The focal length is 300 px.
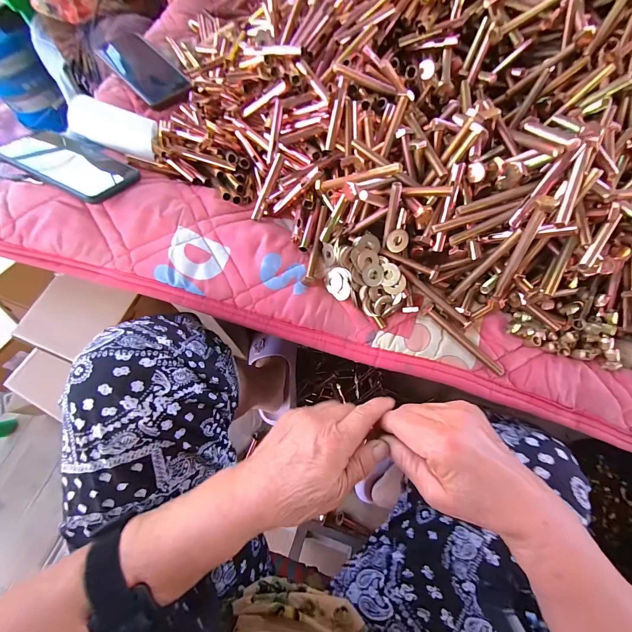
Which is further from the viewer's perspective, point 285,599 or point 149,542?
point 285,599

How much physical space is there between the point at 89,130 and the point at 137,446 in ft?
1.34

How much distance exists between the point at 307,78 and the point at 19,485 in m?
0.98

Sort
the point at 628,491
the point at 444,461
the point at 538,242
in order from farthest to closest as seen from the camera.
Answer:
the point at 628,491
the point at 538,242
the point at 444,461

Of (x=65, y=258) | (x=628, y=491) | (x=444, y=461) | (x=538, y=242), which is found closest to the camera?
(x=444, y=461)

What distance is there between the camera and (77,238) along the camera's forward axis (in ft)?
1.13

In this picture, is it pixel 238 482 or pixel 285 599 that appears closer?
pixel 238 482

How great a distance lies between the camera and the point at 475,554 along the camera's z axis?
0.913 ft

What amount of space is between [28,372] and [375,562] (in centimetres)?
56.8

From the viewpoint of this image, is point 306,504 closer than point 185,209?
Yes

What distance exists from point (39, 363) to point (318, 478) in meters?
0.52

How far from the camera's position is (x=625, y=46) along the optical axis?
323 mm

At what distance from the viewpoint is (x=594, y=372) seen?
318 mm

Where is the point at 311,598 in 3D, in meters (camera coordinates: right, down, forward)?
(-0.004, 0.277, 0.294)

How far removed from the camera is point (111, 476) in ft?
0.81

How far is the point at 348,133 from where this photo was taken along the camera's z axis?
0.35 m

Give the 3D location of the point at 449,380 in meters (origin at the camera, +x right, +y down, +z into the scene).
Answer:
(0.142, 0.069, 0.319)

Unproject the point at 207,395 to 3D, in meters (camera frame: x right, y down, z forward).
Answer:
(-0.112, 0.082, 0.307)

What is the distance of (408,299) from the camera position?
337 millimetres

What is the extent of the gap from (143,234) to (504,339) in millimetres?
429

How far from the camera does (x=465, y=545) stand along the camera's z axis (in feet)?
0.94

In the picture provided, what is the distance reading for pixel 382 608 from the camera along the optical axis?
29.6 cm

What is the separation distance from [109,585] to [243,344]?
0.46m
